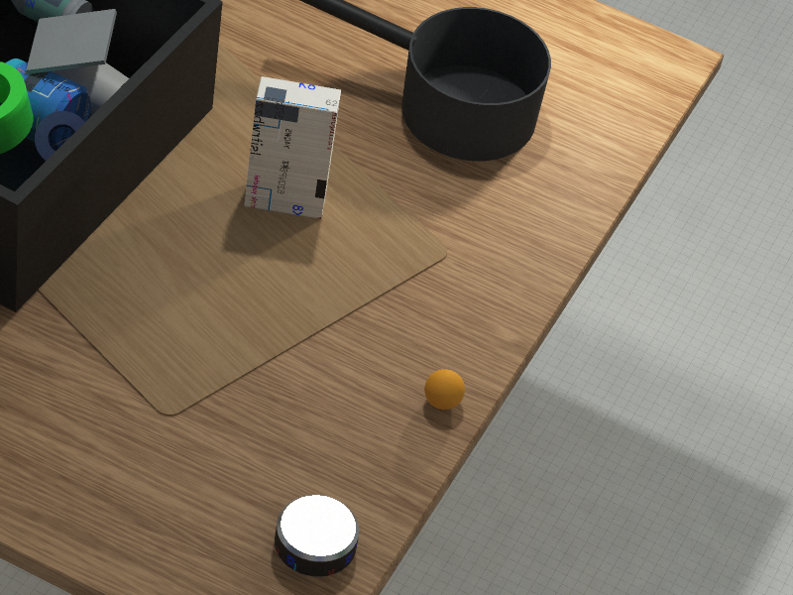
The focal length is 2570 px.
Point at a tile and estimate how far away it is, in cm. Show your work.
Position in the image: (71, 41)
Opposite edges: (33, 46), (111, 36)
Span in the image = sqrt((111 - 33)^2 + (46 - 36)^2) = 79 px
Physical span: about 9.3 cm
Depth = focal length * physical span / span in the image = 2570 * 9.3 / 79 = 302.5 cm
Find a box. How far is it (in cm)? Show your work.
Position in the image: (291, 147)
Opposite edges: (250, 141), (331, 153)
Span in the image = sqrt((331 - 250)^2 + (153 - 141)^2) = 82 px
Physical span: about 9.1 cm
Depth = focal length * physical span / span in the image = 2570 * 9.1 / 82 = 285.2 cm
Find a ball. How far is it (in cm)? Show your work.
Position in the image: (444, 389)
Opposite edges: (424, 389), (464, 389)
Span in the image = 464 - 424 = 40 px
Physical span: about 4.3 cm
Depth = focal length * physical span / span in the image = 2570 * 4.3 / 40 = 276.3 cm
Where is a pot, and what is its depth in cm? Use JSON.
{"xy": [465, 77], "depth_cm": 315.3}
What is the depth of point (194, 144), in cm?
302.2
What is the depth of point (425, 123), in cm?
304.8
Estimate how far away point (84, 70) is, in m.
2.967
